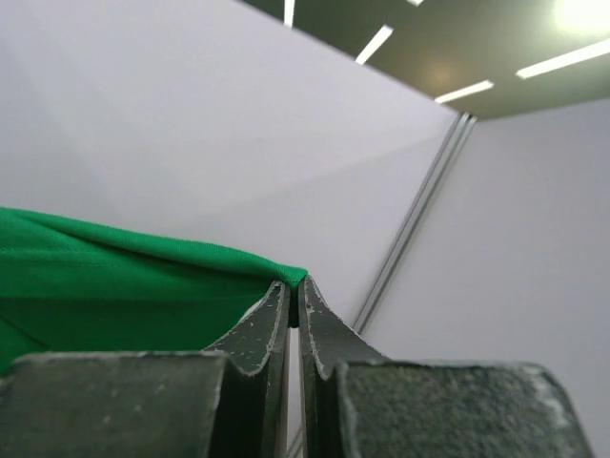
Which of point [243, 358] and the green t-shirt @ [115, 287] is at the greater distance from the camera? As for point [243, 358] and the green t-shirt @ [115, 287], the farther away is the green t-shirt @ [115, 287].
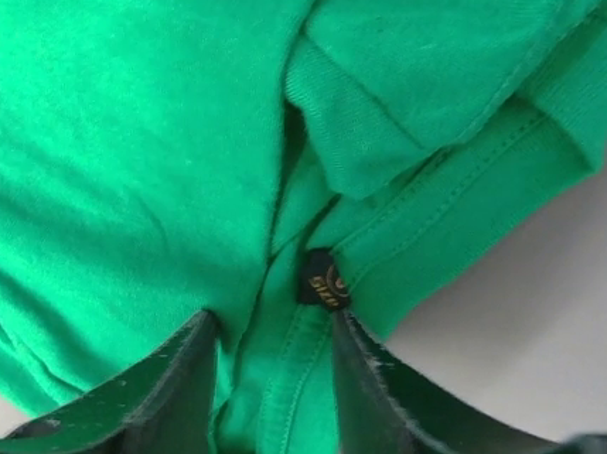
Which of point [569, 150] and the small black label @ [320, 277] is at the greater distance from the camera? As for point [569, 150] and the small black label @ [320, 277], the farther away is the small black label @ [320, 277].
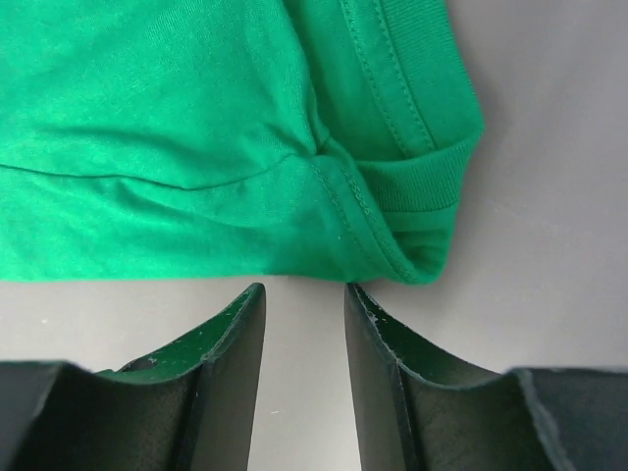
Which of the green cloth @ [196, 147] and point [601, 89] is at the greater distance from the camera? As for the green cloth @ [196, 147] and point [601, 89], the farther away is the green cloth @ [196, 147].
